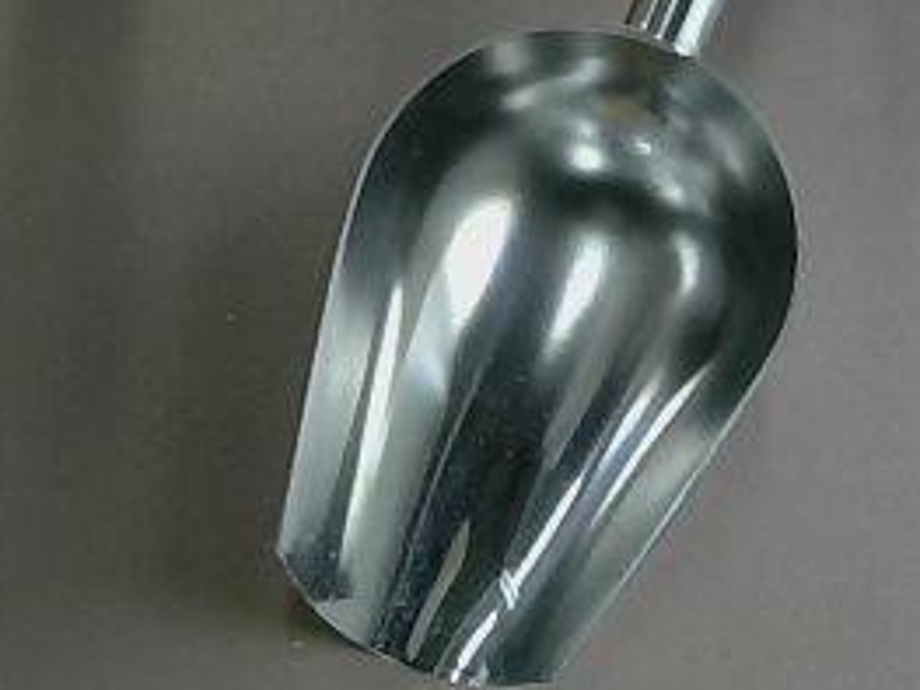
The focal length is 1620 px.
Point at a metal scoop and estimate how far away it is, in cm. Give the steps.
Location: (564, 260)
Endpoints: (442, 73), (795, 236)
Size in pixels = sqrt((795 - 442)^2 + (236 - 73)^2) = 389 px
Real size ≈ 8.3 cm
Distance from the camera = focal length * real size / size in pixels = 1620 * 8.3 / 389 = 34.6 cm
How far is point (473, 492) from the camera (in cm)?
35.8
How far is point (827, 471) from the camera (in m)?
0.38
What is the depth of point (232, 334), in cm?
38.1
